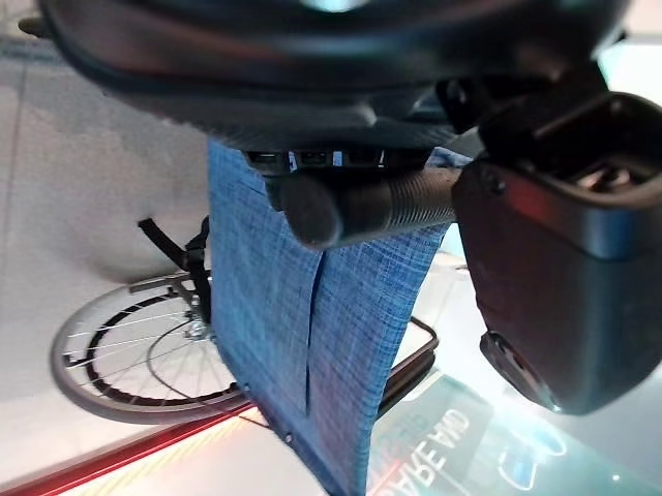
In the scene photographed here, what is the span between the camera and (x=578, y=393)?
0.07 m

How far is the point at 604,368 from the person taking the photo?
60mm

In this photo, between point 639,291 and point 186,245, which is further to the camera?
point 186,245

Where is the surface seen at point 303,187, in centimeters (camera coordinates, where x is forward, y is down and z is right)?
(9.6, -2.2, -1.3)

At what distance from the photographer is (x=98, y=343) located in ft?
2.12

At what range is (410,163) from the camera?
0.11 metres

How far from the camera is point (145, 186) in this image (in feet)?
2.33

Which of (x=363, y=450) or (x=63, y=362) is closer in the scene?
(x=363, y=450)

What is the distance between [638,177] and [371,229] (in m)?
0.07

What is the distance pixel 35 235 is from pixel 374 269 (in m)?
0.71

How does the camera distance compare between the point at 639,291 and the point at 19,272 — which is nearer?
the point at 639,291

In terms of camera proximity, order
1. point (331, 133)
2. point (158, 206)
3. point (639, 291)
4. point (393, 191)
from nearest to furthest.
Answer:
point (639, 291) → point (331, 133) → point (393, 191) → point (158, 206)

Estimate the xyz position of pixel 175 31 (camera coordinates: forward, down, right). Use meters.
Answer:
(0.041, -0.030, -0.022)

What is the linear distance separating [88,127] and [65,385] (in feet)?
1.56

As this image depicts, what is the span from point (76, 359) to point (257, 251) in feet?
1.54

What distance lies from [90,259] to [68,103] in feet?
1.03

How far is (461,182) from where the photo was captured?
66 mm

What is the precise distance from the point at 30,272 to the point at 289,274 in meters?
0.60

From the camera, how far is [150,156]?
69.9 centimetres

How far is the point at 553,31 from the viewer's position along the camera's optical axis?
0.04 metres

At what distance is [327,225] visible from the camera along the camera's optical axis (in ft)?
0.32

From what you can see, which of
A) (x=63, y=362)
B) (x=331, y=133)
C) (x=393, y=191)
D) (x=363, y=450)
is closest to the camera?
(x=331, y=133)

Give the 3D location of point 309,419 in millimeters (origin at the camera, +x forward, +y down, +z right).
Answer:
(441, 224, -51)
